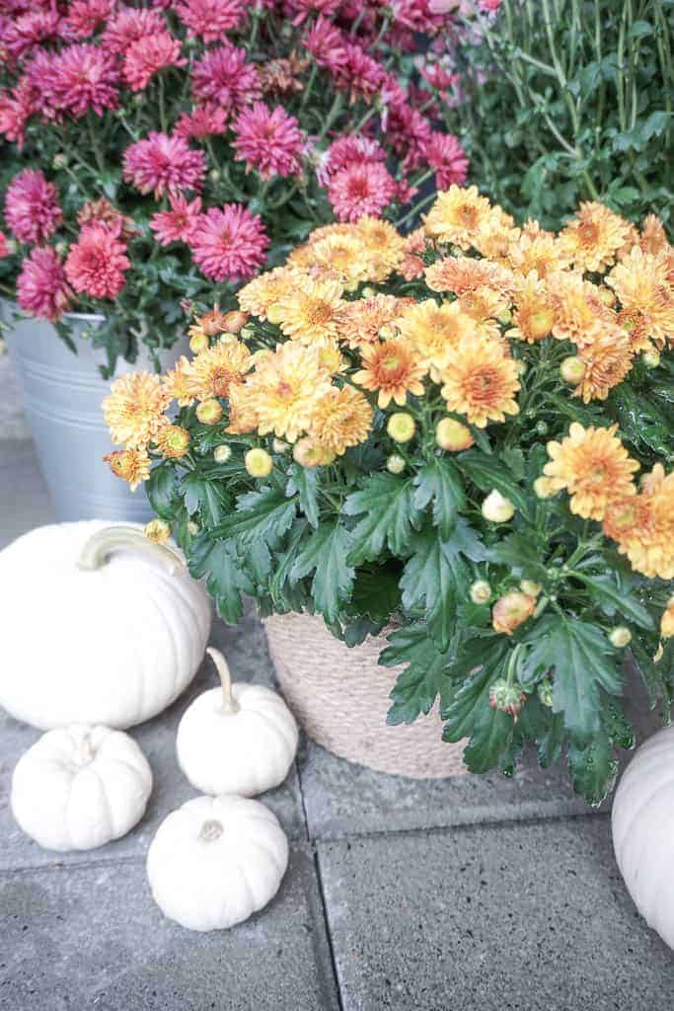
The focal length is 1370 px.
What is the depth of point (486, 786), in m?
1.023
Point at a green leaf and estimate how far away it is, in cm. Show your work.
Pixel: (573, 668)
Edge pixels: (550, 614), (598, 730)
Apparent span = √((598 − 550)² + (730 − 614)²) = 126 px
Real span ≈ 7.0 cm
Depth = focal length × real span / apparent span = 1370 × 7.0 / 126 = 76.1 cm
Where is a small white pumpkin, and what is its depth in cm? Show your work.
Pixel: (237, 738)
Edge pixels: (220, 654), (242, 796)
Apparent span = √((242 − 220)² + (796 − 654)²) = 144 px
Real span ≈ 10.4 cm
Depth = focal length × real span / apparent span = 1370 × 10.4 / 144 = 98.9 cm
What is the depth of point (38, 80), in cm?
101.5
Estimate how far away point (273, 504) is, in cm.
85.1
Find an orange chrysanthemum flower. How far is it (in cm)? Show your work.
Pixel: (591, 469)
Edge pixels: (566, 435), (614, 502)
Apparent span = √((614 − 566)² + (502 − 435)²) = 82 px
Real span ≈ 4.4 cm
Depth = focal length × real span / apparent span = 1370 × 4.4 / 82 = 73.5 cm
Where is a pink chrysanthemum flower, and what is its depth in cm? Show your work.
Pixel: (163, 165)
Edge pixels: (123, 162), (205, 168)
Apparent span = √((205 − 123)² + (168 − 162)²) = 82 px
Real span ≈ 6.2 cm
Depth = focal length × real span / apparent span = 1370 × 6.2 / 82 = 103.6 cm
